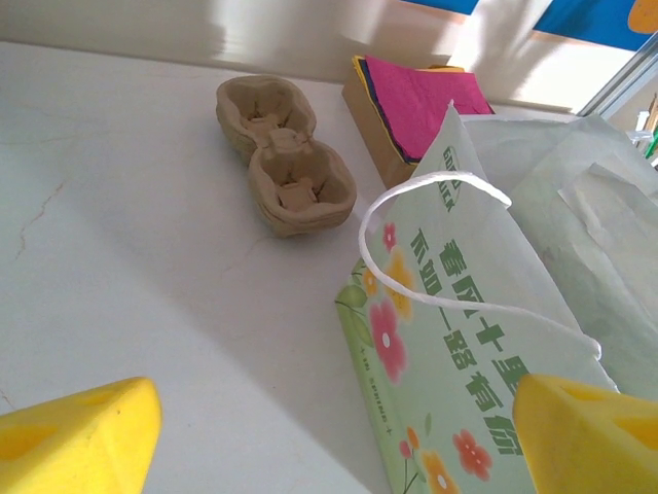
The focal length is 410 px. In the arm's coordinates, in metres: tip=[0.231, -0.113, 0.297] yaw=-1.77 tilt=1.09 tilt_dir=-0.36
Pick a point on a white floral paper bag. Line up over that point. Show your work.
White floral paper bag: at (463, 340)
Spot straight below the gripper: (227, 491)
Error right in the image ≈ 0.104 m
Error up in the image ≈ 0.063 m
Image right, in the arm's axes = (cos(yaw), sin(yaw)) = (cos(-1.77), sin(-1.77)) = (-0.198, -0.980)
Image up, in the arm's axes = (-sin(yaw), cos(yaw)) = (0.980, -0.198)
Move = error right × image right + error up × image up = 0.104 × (-0.198, -0.980) + 0.063 × (0.980, -0.198) = (0.041, -0.114) m
New position = tip + move = (0.231, -0.113) + (0.041, -0.114) = (0.272, -0.227) m
Distance to move = √(0.041² + (-0.114)²) = 0.121 m
Lined up to begin with (within 0.02 m)? 0.121 ≥ 0.02, so no
